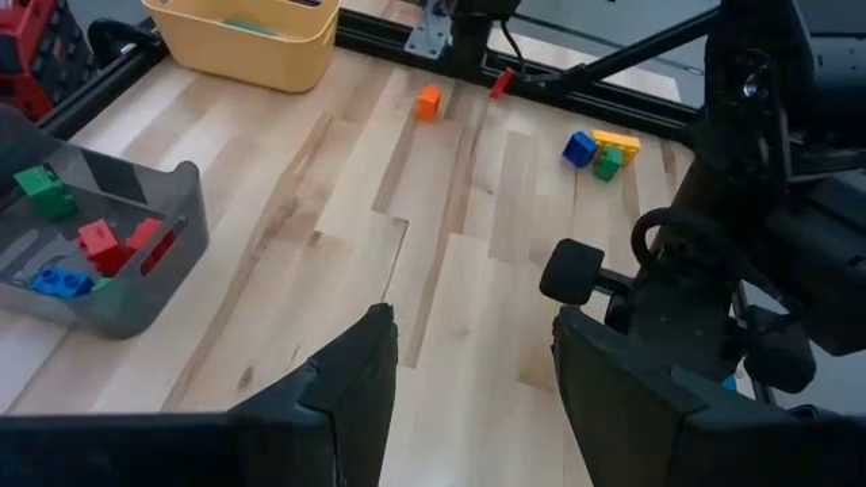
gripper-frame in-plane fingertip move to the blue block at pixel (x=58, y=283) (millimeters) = 304 to the left; 85 down
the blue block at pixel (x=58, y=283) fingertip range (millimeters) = 379
